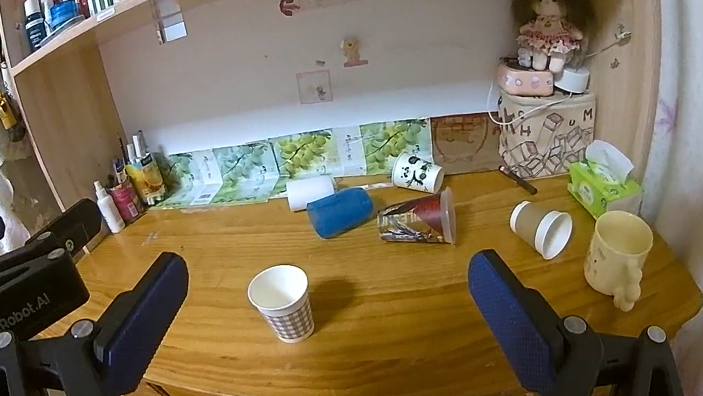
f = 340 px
Q: in this photo, which way does the brown paper cup at (541,227) have to slide to end up at the red patterned cup at (418,219): right or left?
A: left
Q: Is the width of the red patterned cup at (418,219) too great for fingers that open to 3 centimeters?
A: yep
Q: Which way, closer to the camera or farther from it, must the brown paper cup at (541,227) be carried to arrive at the panda cup at (415,173)?
A: farther
Q: Toward which side of the frame must the panda cup at (415,173) be moved to get to the brown paper cup at (541,227)? Say left or right.
A: right
Q: in terms of distance from the camera, is the green tissue box at (602,187) farther or closer than the panda cup at (415,173)?
A: closer
Q: width of the panda cup at (415,173) more than 10 centimeters?
A: nope
Q: Where is the red patterned cup at (418,219) relative to the green tissue box at (602,187) in the image, left or right?
A: left
Q: With the green tissue box at (602,187) as the reference, is the blue cup at (340,211) to its left or right in the image?
A: left
